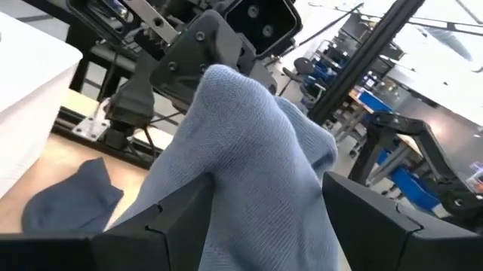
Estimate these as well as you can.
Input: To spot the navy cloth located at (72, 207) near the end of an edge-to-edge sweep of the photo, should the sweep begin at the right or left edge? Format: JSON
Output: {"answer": "right"}
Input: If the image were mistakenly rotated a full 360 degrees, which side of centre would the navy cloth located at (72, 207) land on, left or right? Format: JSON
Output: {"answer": "left"}
